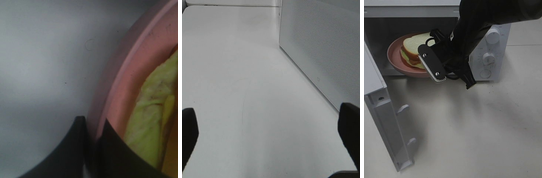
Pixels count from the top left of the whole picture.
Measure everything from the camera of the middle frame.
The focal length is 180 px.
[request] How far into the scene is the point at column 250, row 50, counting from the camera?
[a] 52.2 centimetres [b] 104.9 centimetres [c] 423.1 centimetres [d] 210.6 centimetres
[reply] a
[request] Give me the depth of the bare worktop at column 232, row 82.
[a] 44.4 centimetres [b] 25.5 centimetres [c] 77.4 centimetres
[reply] a
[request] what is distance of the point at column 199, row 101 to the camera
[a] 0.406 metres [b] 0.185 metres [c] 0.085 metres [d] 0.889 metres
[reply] a
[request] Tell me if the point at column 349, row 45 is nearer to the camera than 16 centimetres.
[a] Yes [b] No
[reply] b
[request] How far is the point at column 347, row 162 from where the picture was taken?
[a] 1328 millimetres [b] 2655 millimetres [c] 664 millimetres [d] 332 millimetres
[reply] d
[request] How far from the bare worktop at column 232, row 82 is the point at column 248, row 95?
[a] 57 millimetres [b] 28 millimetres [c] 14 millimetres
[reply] a
